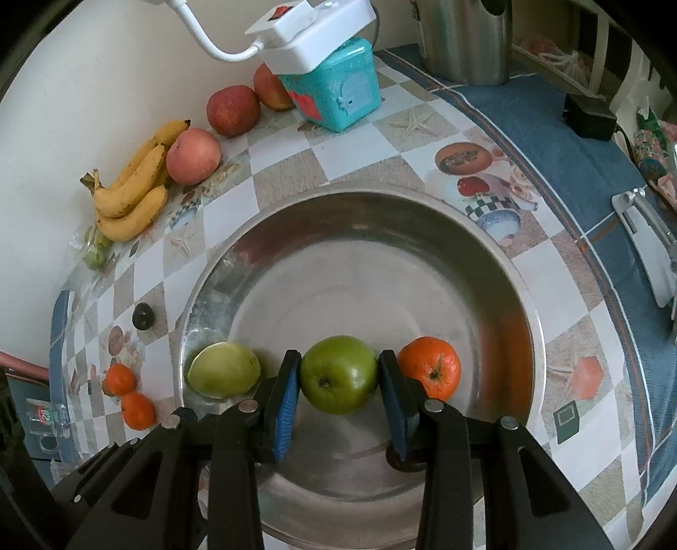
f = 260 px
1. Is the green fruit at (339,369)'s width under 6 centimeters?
Yep
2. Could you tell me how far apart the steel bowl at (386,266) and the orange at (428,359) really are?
7 centimeters
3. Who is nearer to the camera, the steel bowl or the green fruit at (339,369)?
The green fruit
